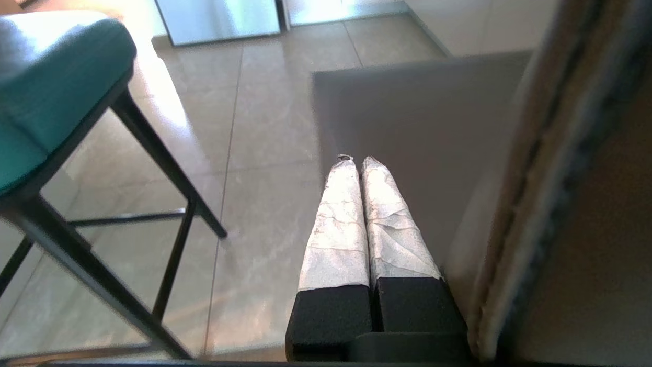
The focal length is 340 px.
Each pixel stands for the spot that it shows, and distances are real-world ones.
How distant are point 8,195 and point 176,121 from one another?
117.0 cm

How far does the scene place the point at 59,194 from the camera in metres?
1.096

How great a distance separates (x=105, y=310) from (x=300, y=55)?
1.457 metres

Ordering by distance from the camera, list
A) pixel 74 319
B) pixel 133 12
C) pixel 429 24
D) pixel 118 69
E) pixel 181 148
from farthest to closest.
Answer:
pixel 133 12 → pixel 429 24 → pixel 181 148 → pixel 74 319 → pixel 118 69

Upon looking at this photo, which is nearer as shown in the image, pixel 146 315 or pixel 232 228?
pixel 146 315

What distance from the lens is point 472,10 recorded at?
1.251 metres

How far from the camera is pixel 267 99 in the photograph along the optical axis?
153.7 centimetres

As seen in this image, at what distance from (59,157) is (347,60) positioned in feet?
4.908

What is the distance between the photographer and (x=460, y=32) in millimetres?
1368

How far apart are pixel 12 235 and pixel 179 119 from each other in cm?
74.0

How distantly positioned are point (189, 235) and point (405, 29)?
5.374 ft

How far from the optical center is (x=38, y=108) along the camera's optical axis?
39.5cm

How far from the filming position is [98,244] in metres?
1.024

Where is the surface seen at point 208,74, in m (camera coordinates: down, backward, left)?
(-0.559, -1.753, 0.604)

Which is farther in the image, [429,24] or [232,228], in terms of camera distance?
[429,24]

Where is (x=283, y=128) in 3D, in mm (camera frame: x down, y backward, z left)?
(-224, -1378, 172)

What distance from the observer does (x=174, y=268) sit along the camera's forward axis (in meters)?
0.732

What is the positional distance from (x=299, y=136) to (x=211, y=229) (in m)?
0.524

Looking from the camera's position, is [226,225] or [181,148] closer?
[226,225]

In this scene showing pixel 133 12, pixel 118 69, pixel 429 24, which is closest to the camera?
pixel 118 69

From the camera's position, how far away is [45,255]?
0.998 meters

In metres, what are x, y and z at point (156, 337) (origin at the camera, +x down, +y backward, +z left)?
(0.285, -0.623, 0.315)

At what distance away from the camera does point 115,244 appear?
40.26 inches
